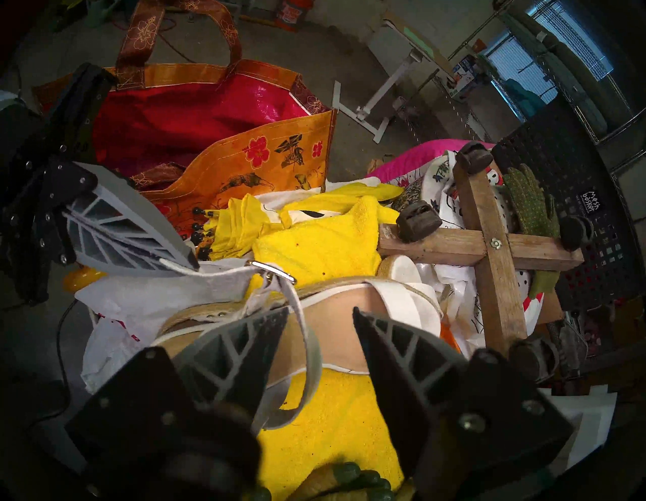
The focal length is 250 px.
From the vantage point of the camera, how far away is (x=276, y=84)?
1.343 ft

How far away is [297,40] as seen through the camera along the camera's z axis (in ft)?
6.99

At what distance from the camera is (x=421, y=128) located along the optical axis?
2345 mm

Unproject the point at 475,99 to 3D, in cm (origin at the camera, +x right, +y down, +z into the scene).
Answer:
(144.0, -133.4, 203.2)

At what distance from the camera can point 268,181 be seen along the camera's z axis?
334 mm

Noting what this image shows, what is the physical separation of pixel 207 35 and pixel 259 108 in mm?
1962

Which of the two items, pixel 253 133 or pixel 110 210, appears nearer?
pixel 110 210

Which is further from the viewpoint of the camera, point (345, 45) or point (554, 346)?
point (345, 45)

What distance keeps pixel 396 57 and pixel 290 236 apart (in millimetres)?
3283

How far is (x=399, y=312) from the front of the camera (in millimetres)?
197

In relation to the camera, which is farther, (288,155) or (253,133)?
(288,155)

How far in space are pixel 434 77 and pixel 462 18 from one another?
821 mm

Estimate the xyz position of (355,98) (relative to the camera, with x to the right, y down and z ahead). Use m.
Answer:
(0.329, -1.337, 2.168)

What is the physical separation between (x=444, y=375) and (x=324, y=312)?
144mm

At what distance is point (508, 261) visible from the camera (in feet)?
0.97

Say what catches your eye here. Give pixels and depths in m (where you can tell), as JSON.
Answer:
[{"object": "silver buckle", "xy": [271, 272]}, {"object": "tan footbed", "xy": [336, 304], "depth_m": 0.211}]

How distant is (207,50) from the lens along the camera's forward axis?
61.00 inches

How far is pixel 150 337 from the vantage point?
0.18 meters
